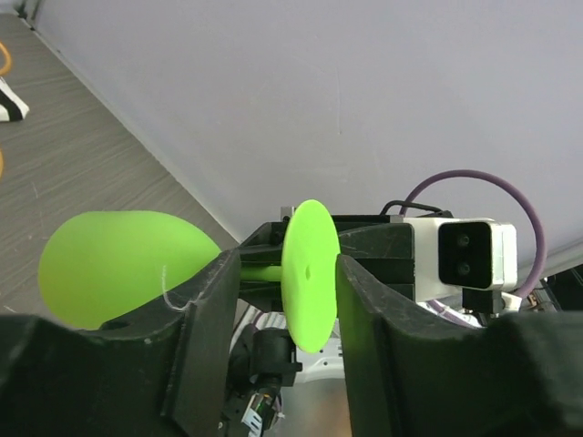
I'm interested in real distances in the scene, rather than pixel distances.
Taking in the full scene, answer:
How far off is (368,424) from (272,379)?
1.506ft

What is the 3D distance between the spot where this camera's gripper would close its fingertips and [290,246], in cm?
0.8

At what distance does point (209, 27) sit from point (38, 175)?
37.6 cm

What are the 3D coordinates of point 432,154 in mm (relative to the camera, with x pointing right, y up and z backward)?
(253, 118, -639)

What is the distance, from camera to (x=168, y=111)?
73.5cm

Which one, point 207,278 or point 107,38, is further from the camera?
point 107,38

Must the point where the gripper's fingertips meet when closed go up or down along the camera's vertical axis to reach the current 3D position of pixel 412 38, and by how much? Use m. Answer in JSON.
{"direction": "up", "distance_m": 0.302}

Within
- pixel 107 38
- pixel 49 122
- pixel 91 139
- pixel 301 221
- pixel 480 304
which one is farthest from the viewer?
pixel 107 38

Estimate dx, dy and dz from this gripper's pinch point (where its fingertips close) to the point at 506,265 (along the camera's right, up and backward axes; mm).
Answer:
(131, -10, -62)

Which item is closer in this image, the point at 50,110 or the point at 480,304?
the point at 480,304

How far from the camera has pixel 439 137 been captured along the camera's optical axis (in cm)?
62.1

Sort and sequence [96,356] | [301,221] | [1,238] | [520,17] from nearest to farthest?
[96,356] → [301,221] → [1,238] → [520,17]

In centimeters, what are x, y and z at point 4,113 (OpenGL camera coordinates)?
(-43.7, 16.2, -53.6)

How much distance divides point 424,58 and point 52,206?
2.039 ft

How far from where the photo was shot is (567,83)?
1.755ft

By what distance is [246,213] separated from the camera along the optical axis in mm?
812

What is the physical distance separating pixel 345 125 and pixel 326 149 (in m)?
0.060

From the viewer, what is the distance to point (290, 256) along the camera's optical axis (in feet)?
0.506

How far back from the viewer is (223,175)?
0.777 metres

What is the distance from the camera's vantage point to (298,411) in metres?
0.665

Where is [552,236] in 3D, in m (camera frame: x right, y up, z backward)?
(0.488, -0.031, -0.659)

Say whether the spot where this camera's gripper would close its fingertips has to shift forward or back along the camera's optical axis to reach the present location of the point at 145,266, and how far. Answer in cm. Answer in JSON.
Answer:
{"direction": "forward", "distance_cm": 2.6}

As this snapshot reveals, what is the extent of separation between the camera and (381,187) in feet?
2.281

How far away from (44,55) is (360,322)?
819 mm

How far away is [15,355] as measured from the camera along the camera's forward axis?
0.033 m

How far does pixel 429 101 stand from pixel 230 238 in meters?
0.469

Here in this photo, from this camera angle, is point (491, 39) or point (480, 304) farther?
point (491, 39)
